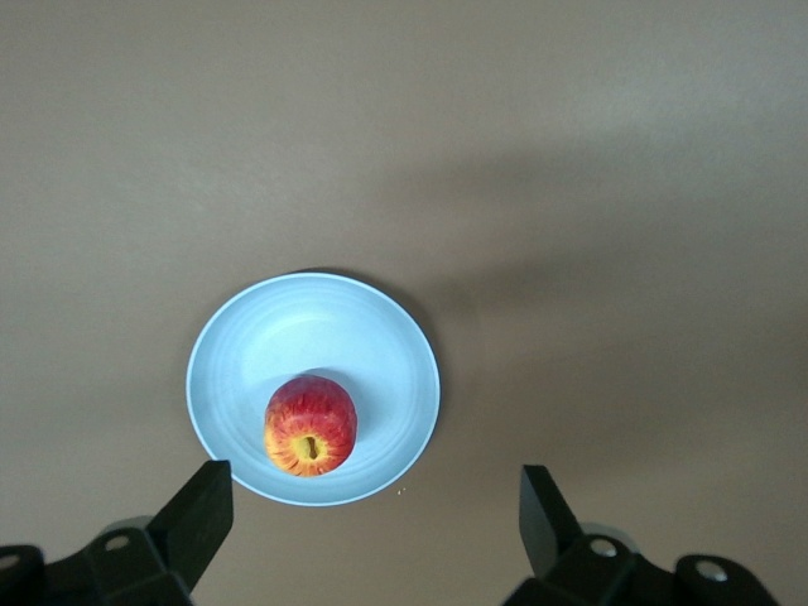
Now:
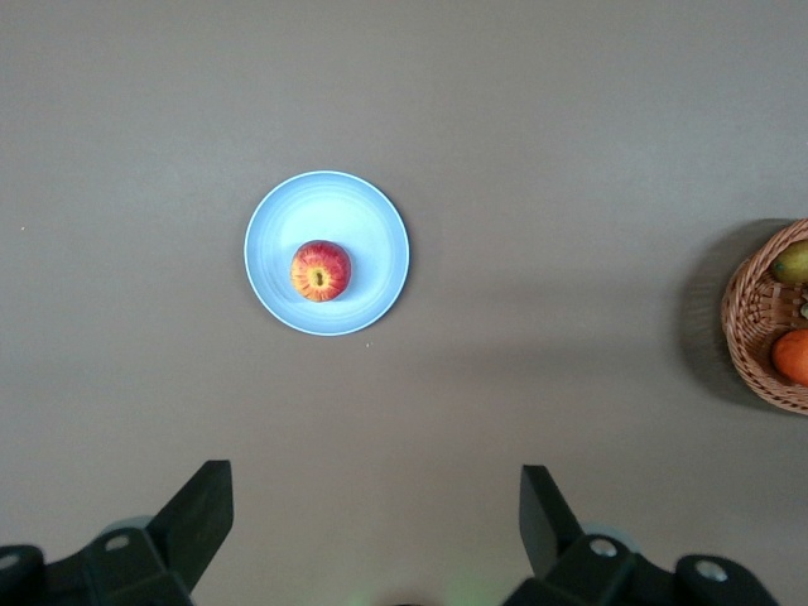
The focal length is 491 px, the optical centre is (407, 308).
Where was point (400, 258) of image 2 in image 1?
[426, 376]
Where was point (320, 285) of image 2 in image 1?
[314, 458]
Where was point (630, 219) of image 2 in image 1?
[763, 248]
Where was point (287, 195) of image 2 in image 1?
[237, 316]
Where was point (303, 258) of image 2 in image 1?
[279, 426]
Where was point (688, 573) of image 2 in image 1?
on the gripper
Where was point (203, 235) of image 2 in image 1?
[129, 391]
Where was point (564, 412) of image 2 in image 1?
[691, 526]
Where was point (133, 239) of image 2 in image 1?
[27, 415]
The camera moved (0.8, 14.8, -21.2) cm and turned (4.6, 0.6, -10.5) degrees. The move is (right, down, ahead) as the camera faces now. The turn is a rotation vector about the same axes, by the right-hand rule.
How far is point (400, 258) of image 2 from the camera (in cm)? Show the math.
In image 1: (426, 376)
Lens distortion: small
Corrected for the turn = (426, 376) rotated by (-4.6, -0.6, 10.5) degrees = (405, 418)
Parallax in y = 418 - 258 = 160 px
Pixels from centre = 418 - 308 = 110 px
Depth = (focal length × move down - pixels from centre × move ahead) / parallax = (491 × 14.8 - 110 × (-21.2)) / 160 = (7266.8 - (-2332)) / 160 = 9598.8 / 160 = 60.0 cm
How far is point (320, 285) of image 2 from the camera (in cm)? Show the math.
In image 1: (314, 458)
Lens distortion: small
Corrected for the turn = (314, 458) rotated by (-4.6, -0.6, 10.5) degrees = (276, 482)
Parallax in y = 482 - 285 = 197 px
Pixels from centre = 482 - 308 = 174 px
Depth = (focal length × move down - pixels from centre × move ahead) / parallax = (491 × 14.8 - 174 × (-21.2)) / 197 = (7266.8 - (-3688.8)) / 197 = 10955.6 / 197 = 55.6 cm
